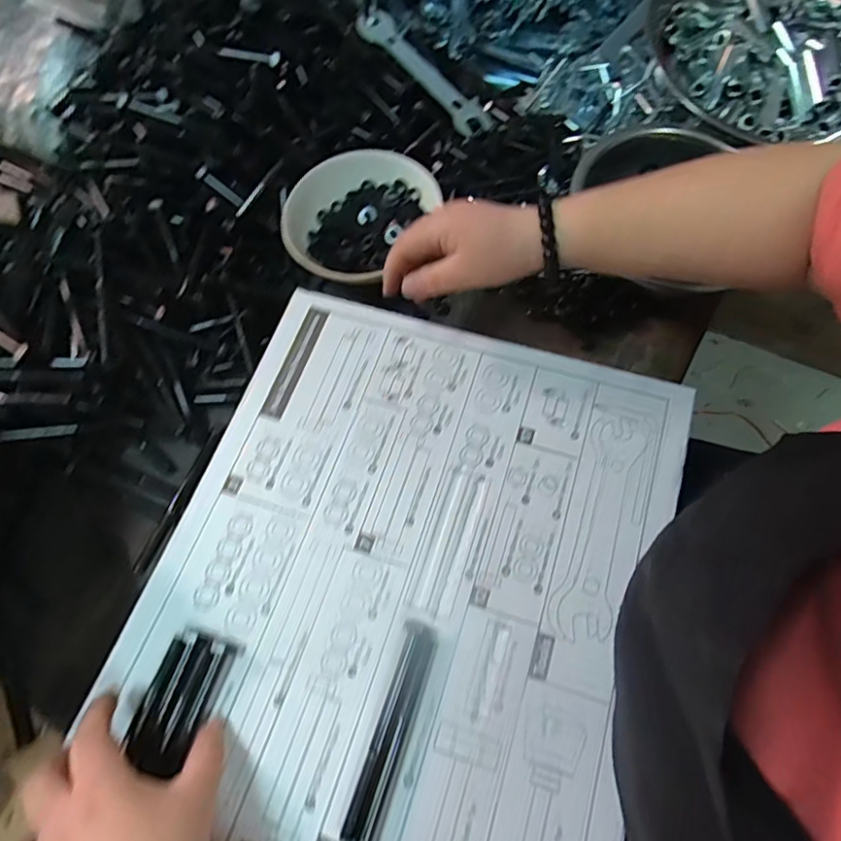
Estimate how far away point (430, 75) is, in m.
0.511
